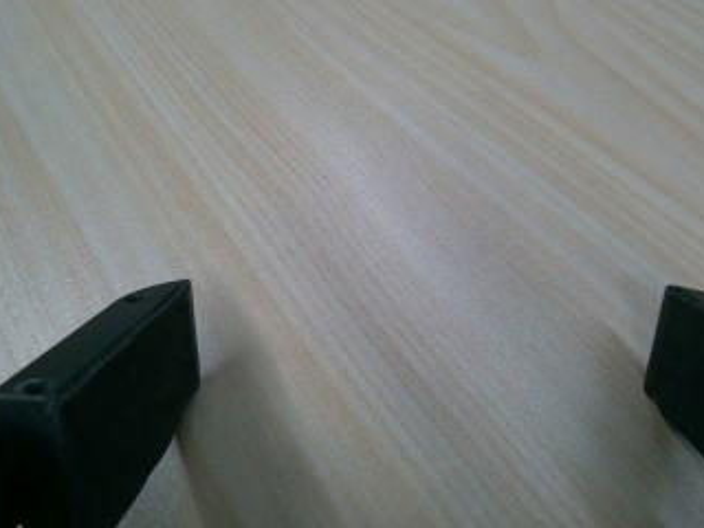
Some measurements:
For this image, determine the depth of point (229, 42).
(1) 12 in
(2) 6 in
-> 2
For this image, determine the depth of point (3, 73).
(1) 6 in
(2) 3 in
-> 1
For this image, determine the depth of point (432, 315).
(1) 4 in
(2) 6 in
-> 1
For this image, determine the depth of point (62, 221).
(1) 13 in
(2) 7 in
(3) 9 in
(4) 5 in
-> 4
